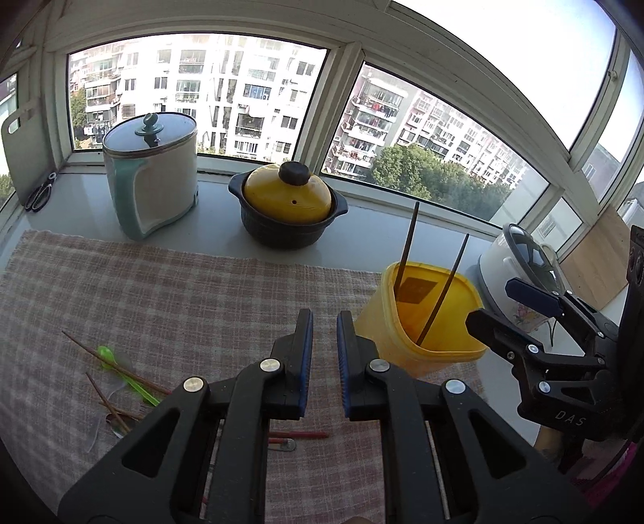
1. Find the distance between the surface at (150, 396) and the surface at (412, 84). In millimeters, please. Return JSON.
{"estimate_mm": 669}
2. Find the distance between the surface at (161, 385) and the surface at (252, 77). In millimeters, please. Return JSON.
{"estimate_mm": 520}
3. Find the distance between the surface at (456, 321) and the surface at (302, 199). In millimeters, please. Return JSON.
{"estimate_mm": 281}
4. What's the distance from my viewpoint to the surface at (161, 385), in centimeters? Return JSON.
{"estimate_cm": 21.2}
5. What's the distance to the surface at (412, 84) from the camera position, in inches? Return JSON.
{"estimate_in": 16.0}
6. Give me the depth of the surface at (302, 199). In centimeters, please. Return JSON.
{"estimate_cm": 36.3}
